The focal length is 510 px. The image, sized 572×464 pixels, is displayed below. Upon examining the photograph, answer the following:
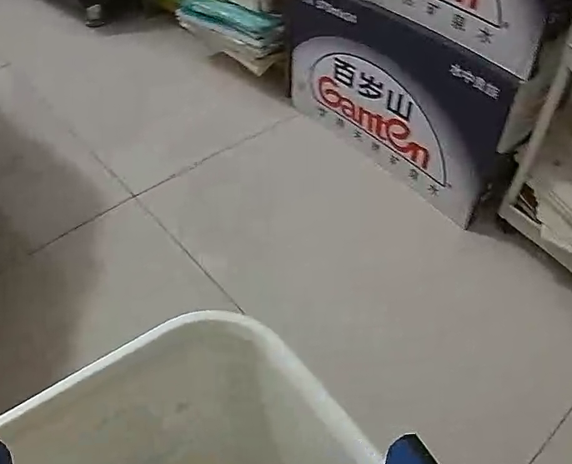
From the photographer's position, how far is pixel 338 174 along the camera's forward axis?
2.447 feet

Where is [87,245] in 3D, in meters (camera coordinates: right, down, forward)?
(-0.256, 0.013, 0.633)

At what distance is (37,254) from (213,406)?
0.441 meters

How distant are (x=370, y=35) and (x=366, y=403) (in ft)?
1.494

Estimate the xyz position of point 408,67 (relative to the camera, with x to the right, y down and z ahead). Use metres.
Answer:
(0.160, -0.211, 0.621)

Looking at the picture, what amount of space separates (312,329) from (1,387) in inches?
14.11

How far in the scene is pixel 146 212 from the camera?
2.218 feet

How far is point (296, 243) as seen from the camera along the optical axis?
0.651 metres

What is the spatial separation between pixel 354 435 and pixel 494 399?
0.373 meters

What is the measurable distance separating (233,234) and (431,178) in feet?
0.923

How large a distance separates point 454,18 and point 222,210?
389 millimetres

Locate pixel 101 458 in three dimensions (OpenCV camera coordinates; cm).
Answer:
(-10.4, 12.9, 26.0)

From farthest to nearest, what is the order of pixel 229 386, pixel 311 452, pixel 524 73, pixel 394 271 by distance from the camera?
pixel 394 271, pixel 524 73, pixel 229 386, pixel 311 452

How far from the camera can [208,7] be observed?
2.703 feet

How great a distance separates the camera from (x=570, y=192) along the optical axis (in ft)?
1.940

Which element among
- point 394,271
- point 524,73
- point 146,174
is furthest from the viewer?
point 146,174

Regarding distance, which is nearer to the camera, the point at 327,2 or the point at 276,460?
the point at 276,460

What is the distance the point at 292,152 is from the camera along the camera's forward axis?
77.4 cm

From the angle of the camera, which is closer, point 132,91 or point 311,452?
point 311,452

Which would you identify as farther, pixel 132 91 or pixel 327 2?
pixel 132 91

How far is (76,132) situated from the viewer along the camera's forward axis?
799 millimetres

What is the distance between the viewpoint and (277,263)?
0.628m

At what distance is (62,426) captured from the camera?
232mm
